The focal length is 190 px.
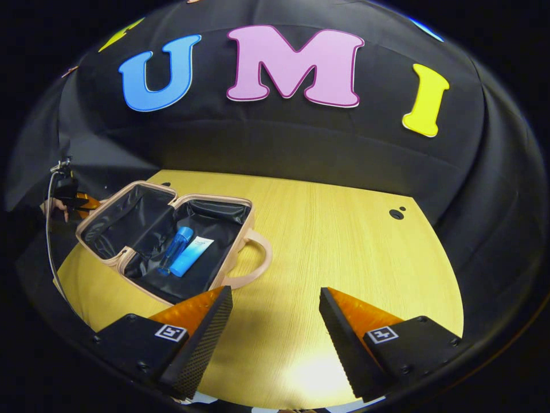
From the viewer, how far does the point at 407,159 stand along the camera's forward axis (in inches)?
19.62

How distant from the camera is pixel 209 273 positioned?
1.156ft

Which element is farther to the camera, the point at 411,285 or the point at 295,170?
the point at 295,170

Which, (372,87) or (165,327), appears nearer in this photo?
(165,327)

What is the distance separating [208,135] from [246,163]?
17.7 centimetres

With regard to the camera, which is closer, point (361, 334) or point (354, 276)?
point (361, 334)

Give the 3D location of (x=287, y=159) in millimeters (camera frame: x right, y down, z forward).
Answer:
(41, -180, 595)

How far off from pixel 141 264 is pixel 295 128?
0.58 m

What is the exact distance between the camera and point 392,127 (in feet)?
1.40

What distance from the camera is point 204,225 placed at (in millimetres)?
465

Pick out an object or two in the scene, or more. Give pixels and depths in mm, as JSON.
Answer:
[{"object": "suitcase", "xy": [167, 244], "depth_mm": 398}]

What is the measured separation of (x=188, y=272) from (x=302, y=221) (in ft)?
1.10

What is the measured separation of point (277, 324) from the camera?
26.3cm

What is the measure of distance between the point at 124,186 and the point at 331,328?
2.880 feet

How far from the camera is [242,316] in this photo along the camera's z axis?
276mm

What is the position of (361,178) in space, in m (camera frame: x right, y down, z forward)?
(0.316, -0.119, 0.609)

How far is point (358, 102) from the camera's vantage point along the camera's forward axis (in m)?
0.39

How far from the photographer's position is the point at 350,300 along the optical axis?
108mm
